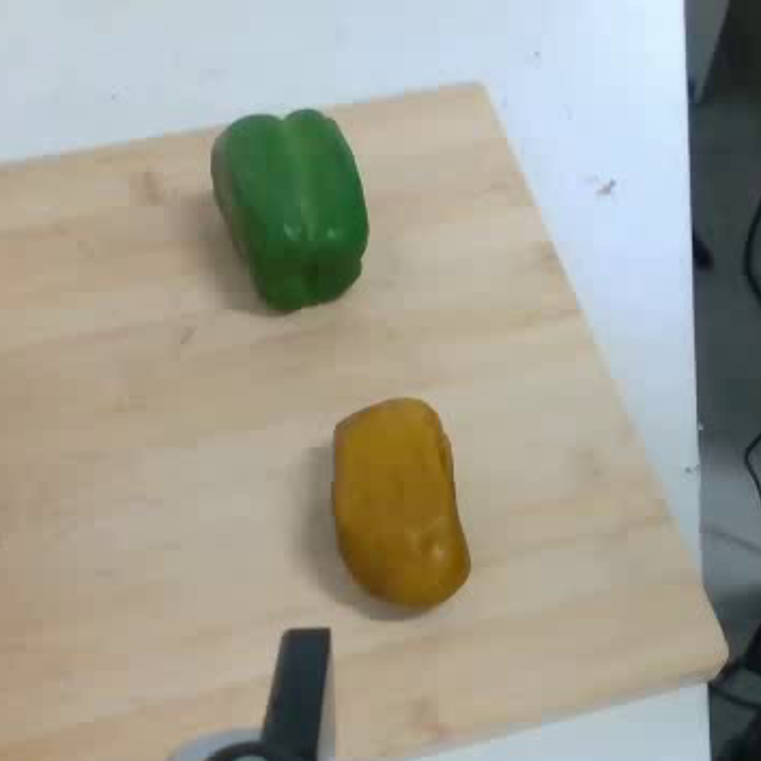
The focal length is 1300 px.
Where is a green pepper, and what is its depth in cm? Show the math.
Location: (286, 183)
Endpoints: (267, 115), (319, 302)
Span in the image = sqrt((319 - 267)^2 + (302 - 115)^2) = 194 px
Physical span ≈ 8.8 cm
Depth = focal length * physical span / span in the image = 1300 * 8.8 / 194 = 59.0 cm
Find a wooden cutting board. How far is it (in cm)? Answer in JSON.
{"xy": [130, 420], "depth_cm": 59.7}
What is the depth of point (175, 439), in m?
0.593
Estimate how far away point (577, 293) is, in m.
0.661
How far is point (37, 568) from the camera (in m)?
0.557
